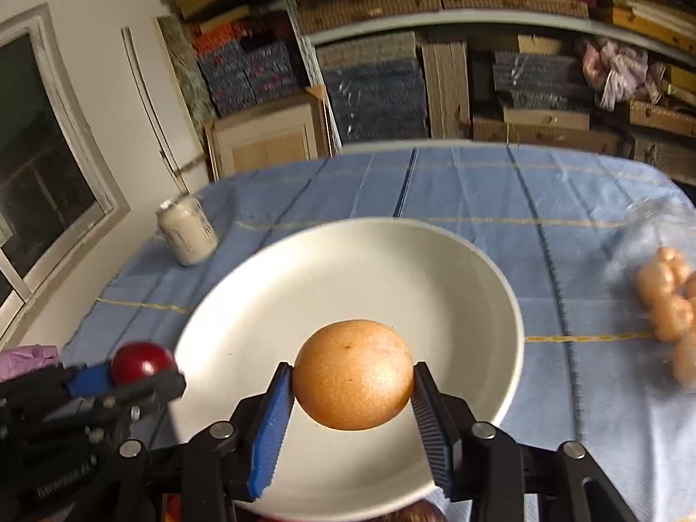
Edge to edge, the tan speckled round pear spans 4.5 centimeters.
